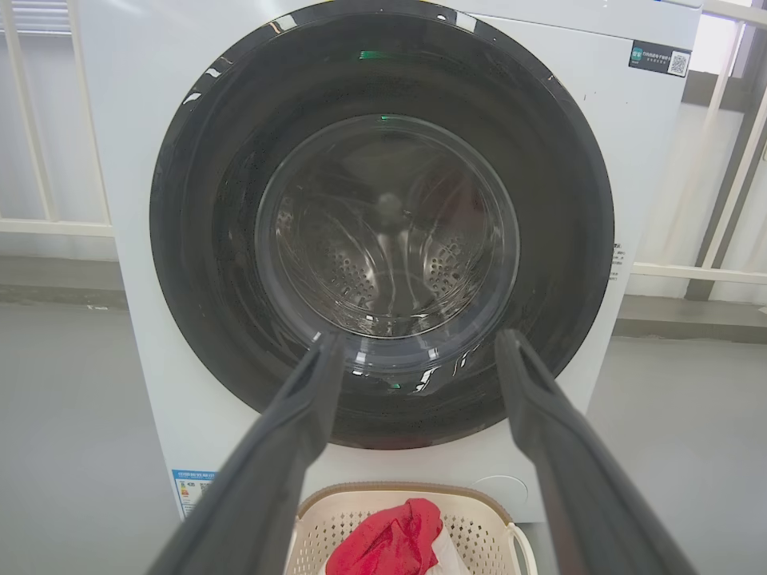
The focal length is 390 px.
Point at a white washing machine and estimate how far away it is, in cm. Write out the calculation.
Pixel: (382, 158)
Opposite edges: (120, 260), (631, 260)
Apparent size = 631 - 120 = 511 px
Actual size ≈ 59.9 cm
Distance from the camera = focal length * actual size / apparent size = 390 * 59.9 / 511 = 45.7 cm
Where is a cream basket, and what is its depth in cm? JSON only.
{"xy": [485, 533], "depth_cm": 52.0}
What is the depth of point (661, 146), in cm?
41.6
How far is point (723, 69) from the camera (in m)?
1.180
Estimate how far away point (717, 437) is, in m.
0.913
